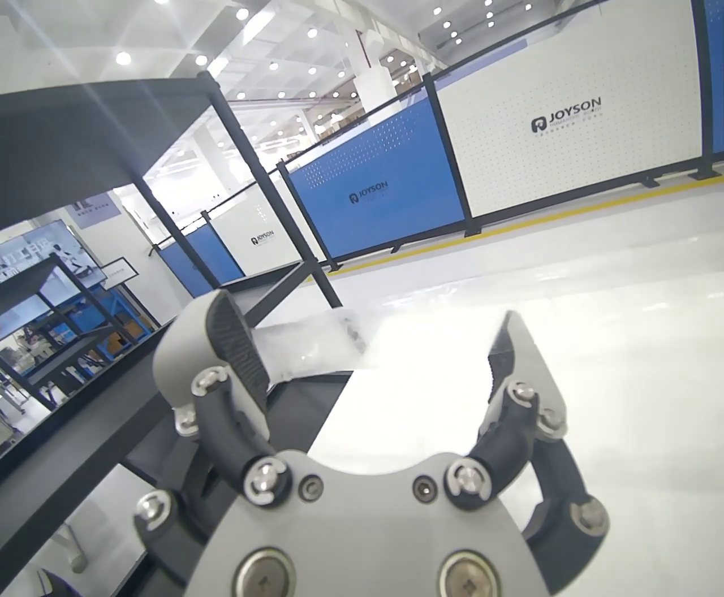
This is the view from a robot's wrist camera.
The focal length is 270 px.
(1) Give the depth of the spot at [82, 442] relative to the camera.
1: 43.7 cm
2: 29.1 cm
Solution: 2
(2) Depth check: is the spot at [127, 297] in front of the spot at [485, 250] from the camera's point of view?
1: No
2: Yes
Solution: 1
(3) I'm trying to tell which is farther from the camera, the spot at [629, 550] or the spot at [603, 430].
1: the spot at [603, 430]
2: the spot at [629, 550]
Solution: 1
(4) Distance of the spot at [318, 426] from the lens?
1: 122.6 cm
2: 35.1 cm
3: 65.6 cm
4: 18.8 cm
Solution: 3
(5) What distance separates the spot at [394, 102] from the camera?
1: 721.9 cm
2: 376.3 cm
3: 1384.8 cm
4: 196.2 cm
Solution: 4
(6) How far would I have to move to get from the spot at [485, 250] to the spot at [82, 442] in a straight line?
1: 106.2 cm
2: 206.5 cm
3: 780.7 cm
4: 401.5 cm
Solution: 2
